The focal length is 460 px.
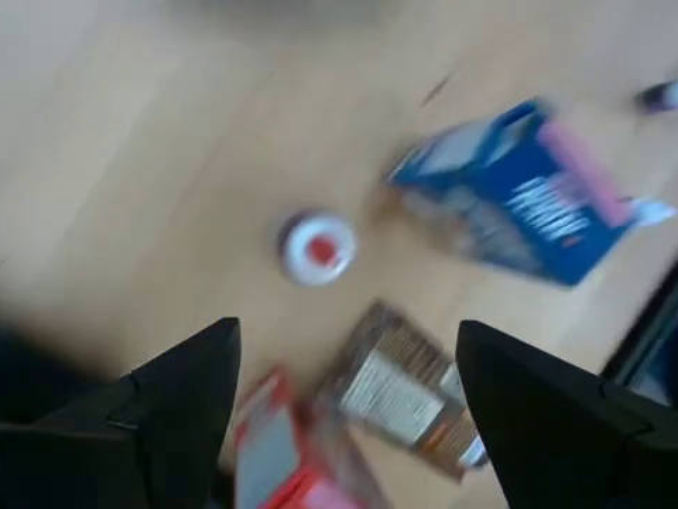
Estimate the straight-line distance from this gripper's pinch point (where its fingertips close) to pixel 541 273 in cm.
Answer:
13.6

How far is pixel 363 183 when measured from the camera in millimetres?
299

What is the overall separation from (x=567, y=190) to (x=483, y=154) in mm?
36

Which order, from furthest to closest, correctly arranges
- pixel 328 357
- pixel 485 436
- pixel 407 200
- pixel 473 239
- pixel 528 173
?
pixel 328 357, pixel 407 200, pixel 473 239, pixel 528 173, pixel 485 436

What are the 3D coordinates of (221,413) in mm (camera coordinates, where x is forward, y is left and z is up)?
(89, 23, -32)

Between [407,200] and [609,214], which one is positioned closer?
[609,214]

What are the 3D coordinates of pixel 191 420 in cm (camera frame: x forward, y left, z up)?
(7.3, 2.4, -2.7)

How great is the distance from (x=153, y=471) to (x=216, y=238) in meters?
0.23

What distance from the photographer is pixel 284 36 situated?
276 millimetres

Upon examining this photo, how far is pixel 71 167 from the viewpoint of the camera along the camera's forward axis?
255 millimetres

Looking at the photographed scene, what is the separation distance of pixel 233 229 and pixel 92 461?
24.3 centimetres

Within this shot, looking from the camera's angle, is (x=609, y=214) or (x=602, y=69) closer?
(x=609, y=214)

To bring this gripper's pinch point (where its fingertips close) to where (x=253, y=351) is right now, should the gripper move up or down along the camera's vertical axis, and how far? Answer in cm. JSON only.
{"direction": "down", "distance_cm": 4.3}

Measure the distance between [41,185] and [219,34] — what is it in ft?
0.45

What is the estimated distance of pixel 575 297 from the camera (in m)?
0.35

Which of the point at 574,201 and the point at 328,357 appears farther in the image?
the point at 328,357

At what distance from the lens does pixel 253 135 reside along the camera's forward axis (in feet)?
0.91

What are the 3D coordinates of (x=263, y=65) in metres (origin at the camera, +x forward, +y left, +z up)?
(0.275, 0.046, 0.114)

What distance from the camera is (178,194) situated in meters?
0.27

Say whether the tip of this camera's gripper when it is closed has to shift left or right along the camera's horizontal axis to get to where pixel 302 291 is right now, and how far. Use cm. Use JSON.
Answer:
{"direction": "left", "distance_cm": 2.6}

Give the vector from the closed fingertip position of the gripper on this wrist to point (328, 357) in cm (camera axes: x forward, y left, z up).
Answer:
(19.8, 0.9, -4.9)

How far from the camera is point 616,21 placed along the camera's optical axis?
32.8cm

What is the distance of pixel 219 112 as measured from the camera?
272 mm

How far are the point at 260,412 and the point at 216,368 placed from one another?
19.0cm

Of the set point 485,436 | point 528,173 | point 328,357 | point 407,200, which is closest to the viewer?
point 485,436

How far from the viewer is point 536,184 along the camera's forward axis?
7.37 inches

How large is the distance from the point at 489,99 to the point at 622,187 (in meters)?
0.12
